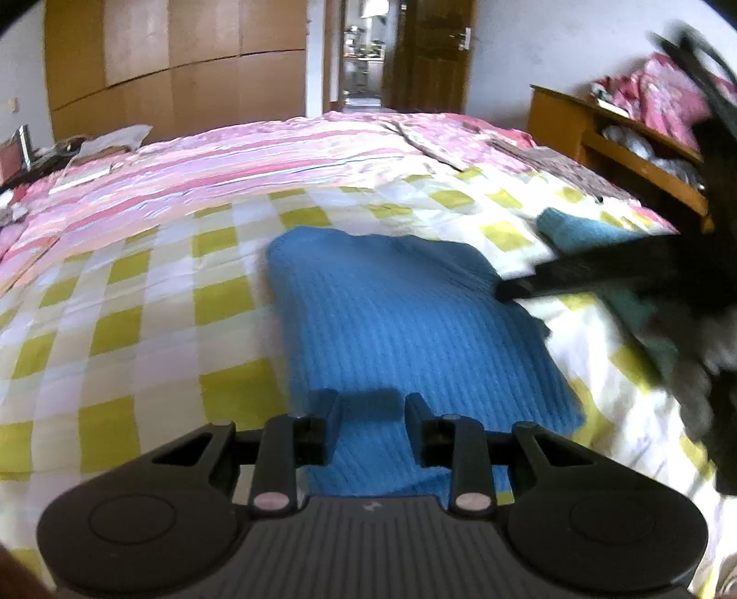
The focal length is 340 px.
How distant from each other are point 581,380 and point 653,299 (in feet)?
0.423

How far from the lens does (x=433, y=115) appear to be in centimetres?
113.3

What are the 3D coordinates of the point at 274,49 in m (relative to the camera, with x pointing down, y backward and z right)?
(-1.651, -1.549, -0.590)

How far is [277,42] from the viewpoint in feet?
4.999

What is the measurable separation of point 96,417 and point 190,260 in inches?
8.05

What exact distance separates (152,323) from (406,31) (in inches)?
132.84

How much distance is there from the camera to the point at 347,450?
15.4cm

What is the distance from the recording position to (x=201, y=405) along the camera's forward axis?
0.698 ft

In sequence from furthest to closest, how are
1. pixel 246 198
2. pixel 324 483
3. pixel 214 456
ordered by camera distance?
pixel 246 198
pixel 324 483
pixel 214 456

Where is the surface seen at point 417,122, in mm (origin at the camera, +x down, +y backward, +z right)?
(-664, -1010, 154)

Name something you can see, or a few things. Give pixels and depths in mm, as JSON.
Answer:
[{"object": "checked bedsheet", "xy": [152, 322], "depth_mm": 268}, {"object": "teal garment", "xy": [580, 230], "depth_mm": 355}, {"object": "pink striped quilt", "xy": [221, 161], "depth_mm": 636}, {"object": "folded blue knit sweater", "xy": [406, 332], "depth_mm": 190}]

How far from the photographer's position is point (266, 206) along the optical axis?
1.433 ft

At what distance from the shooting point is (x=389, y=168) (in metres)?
0.595

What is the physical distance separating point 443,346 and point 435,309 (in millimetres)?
28

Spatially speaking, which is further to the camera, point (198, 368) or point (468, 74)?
point (468, 74)

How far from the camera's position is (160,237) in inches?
15.08

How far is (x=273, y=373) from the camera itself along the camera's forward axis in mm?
237

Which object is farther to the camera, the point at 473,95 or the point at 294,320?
the point at 473,95
